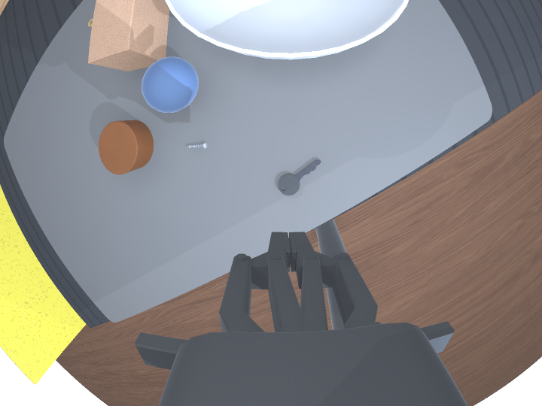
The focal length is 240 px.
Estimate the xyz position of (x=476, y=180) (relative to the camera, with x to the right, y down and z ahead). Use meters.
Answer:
(1.034, -0.112, 0.916)

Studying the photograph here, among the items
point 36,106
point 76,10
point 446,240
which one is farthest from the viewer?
point 446,240

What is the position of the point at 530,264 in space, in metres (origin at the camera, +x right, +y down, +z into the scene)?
(1.914, 0.453, 1.020)

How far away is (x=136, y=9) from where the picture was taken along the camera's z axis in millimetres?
131

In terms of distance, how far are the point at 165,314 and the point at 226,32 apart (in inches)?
63.02

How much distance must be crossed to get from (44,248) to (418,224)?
132.5 cm

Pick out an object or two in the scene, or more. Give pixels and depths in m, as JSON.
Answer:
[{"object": "box", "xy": [129, 33], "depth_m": 0.134}, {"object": "cylinder", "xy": [125, 146], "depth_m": 0.197}, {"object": "ball", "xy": [169, 84], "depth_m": 0.161}, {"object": "key", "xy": [294, 180], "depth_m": 0.222}, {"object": "bolt", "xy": [198, 146], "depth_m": 0.220}]

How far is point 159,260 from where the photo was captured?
0.888 feet

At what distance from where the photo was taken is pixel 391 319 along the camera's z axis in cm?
121.4

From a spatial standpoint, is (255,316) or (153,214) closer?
(153,214)

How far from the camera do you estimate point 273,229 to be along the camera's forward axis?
0.798 ft

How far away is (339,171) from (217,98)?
132 mm

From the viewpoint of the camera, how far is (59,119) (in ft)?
0.736

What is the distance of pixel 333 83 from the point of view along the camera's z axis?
0.636ft

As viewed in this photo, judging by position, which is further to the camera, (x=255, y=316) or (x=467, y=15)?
(x=255, y=316)

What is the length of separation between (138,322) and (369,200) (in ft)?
5.530

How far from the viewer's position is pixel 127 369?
173.8 centimetres

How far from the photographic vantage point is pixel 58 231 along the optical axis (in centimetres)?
28.1
